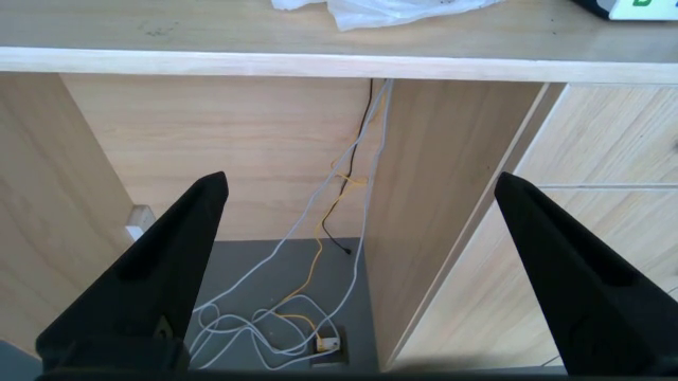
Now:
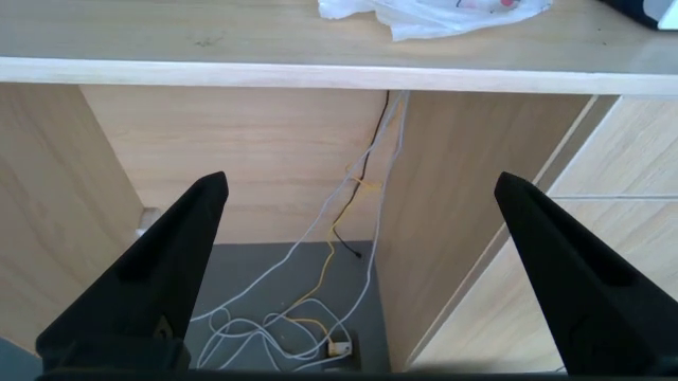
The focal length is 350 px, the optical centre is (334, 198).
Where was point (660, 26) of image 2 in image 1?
[611, 17]
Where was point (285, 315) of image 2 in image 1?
[274, 311]
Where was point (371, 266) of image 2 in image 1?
[357, 262]
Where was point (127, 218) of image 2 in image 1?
[116, 215]
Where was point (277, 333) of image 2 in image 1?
[265, 329]
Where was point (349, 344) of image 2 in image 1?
[337, 340]
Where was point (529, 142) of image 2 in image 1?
[491, 132]
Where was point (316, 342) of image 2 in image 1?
[304, 337]
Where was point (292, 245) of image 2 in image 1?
[278, 241]
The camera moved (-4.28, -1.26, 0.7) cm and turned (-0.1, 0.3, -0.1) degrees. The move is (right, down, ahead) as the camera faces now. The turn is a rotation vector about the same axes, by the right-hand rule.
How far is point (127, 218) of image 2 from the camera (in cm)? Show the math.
Match in image 1: (116, 215)
Lens distortion: small
With the camera's turn undone = (116, 215) rotated by (0.1, -0.3, 0.1) degrees = (113, 214)
Shift in x = 113 - 127 = -14 px
Pixels from centre = 113 - 334 = -221 px
Depth = (focal length * move right - pixels from centre * move ahead) / shift = (350 * (-4.28) - (-221) * 0.7) / (-14) = (-1498 - (-154.7)) / (-14) = -1343.3 / (-14) = 96.0 cm
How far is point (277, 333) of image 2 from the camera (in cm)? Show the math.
Match in image 1: (265, 329)
Lens distortion: small
With the camera's turn undone = (265, 329) rotated by (0.1, -0.3, 0.1) degrees = (263, 328)
Shift in x = 263 - 277 = -14 px
Pixels from centre = 263 - 334 = -71 px
Depth = (focal length * move right - pixels from centre * move ahead) / shift = (350 * (-4.28) - (-71) * 0.7) / (-14) = (-1498 - (-49.7)) / (-14) = -1448.3 / (-14) = 103.5 cm
